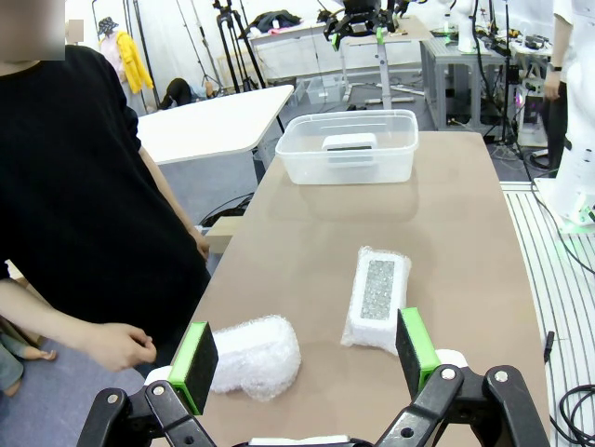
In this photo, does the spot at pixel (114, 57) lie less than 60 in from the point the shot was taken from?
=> no
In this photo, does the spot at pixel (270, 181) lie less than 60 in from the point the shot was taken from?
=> yes
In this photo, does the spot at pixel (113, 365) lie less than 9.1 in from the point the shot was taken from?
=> no
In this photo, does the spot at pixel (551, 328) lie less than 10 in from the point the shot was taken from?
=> no
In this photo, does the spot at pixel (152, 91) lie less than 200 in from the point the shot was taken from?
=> yes
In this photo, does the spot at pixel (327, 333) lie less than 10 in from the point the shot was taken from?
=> no
